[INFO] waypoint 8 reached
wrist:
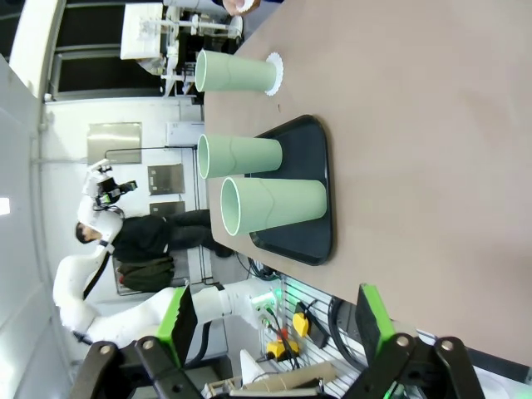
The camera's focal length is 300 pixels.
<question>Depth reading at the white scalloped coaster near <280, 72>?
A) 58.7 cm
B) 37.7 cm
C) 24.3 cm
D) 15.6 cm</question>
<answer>A</answer>
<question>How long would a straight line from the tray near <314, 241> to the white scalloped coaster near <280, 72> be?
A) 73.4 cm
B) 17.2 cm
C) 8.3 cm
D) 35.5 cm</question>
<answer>D</answer>
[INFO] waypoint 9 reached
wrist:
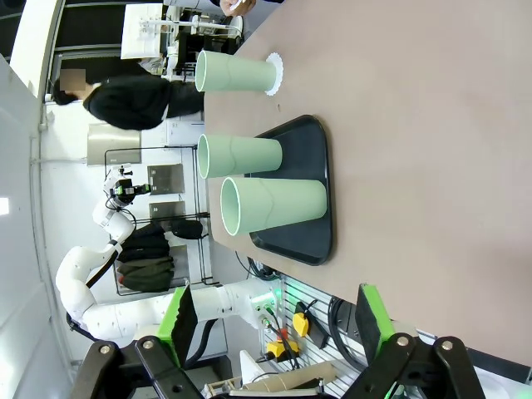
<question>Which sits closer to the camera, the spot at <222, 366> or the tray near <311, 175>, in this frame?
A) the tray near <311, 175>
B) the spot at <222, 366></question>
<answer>A</answer>
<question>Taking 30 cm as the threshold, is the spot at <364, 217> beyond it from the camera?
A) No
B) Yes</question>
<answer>B</answer>
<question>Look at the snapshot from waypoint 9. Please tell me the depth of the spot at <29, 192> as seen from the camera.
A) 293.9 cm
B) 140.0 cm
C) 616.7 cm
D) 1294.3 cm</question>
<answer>A</answer>
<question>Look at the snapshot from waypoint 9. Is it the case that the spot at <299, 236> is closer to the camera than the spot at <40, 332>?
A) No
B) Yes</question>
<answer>B</answer>
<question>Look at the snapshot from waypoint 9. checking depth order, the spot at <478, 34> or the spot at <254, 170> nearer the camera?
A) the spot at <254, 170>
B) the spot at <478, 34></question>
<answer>B</answer>
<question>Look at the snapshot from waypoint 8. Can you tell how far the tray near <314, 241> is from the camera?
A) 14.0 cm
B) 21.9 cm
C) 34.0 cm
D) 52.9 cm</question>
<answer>D</answer>
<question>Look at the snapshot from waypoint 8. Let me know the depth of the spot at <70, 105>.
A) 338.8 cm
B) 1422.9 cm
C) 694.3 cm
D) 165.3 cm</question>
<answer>A</answer>
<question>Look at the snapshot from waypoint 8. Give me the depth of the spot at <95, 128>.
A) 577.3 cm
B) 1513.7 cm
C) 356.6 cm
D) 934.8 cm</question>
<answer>C</answer>
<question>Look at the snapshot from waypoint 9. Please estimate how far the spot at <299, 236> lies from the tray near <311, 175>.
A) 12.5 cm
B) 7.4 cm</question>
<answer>A</answer>
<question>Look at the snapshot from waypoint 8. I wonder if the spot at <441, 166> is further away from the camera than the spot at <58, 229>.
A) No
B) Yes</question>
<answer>A</answer>
